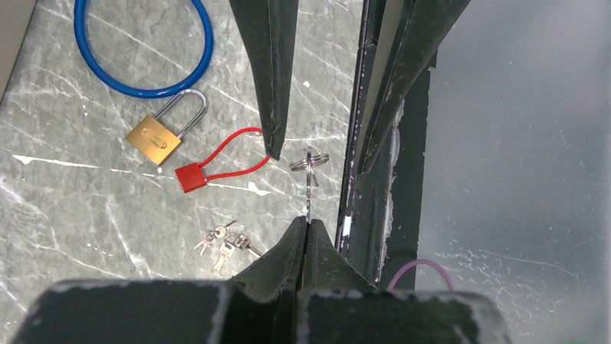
How far must I translate sideways so my jaws align with the brass padlock near column 156, row 137 (mm)? A rough figure will do. Use a full sentence.
Laterally, the brass padlock near column 156, row 137 lies away from the gripper tips by 221mm left.
If the gripper moves 300mm in the direction it points, is it still short of the small silver key near column 307, row 192, or not?
no
How far must I push the gripper forward so the fingertips line up with the brass padlock near column 156, row 137 (mm)? A rough figure will do. Use a full sentence.
In the gripper's forward direction, the gap from the tips to the brass padlock near column 156, row 137 measures 246mm.
lateral offset of the small silver key near column 307, row 192 from the gripper fingers (mm)? A rough figure will do. Use a full sentence.
For the fingers to line up with the small silver key near column 307, row 192, the hand should shift 21mm left.
